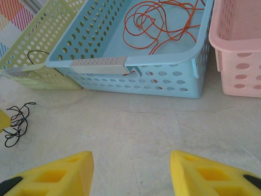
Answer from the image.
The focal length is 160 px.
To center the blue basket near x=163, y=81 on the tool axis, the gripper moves 0.035 metres to the right and 0.012 metres up.
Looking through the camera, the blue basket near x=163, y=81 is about 0.173 metres away.
